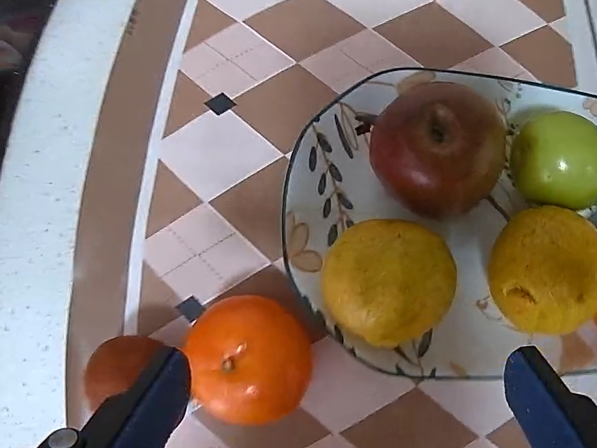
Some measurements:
Which way should I push the dark red apple near (436, 142) to get it farther from the green apple near (564, 161): right or left, from the camera's view? left
Which side of the photo is the dark red apple near (436, 142) on, left or right? right
After mirroring the image horizontally, which of the two has the larger x coordinate, the round yellow citrus fruit near (390, 274) or the green apple near (564, 161)? the round yellow citrus fruit
